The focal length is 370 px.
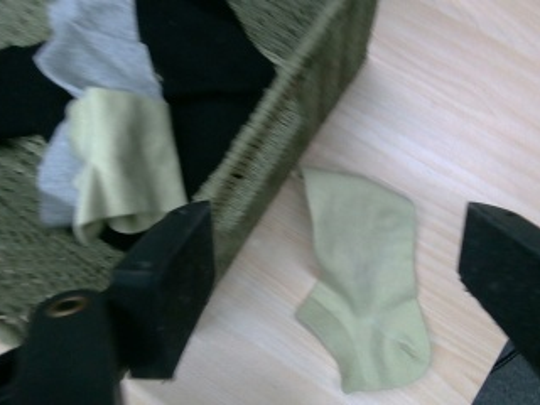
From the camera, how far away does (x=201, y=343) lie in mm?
280

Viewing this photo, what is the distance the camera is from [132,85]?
282 millimetres

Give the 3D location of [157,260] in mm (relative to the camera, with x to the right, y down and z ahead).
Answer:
(-21, 11, 72)

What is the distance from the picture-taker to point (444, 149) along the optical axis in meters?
0.26

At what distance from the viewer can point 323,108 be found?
0.25m

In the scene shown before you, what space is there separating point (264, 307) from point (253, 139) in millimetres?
152

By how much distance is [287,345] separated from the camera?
269mm

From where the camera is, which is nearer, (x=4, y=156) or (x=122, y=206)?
(x=122, y=206)

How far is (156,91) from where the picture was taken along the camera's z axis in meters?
0.28

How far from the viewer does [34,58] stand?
30.1cm

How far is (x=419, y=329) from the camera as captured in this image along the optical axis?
25.3cm

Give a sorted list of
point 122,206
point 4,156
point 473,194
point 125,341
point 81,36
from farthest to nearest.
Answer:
point 4,156, point 81,36, point 473,194, point 122,206, point 125,341

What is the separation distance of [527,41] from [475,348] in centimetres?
23.1

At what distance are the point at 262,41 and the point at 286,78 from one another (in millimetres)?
146

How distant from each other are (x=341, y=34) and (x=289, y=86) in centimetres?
4.8

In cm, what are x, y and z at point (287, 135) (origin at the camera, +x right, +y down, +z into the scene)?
(1.1, -3.8, 21.0)

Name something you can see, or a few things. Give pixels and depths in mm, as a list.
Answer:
- pale green sock (365, 279): 263 mm

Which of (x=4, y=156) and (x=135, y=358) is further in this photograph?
(x=4, y=156)
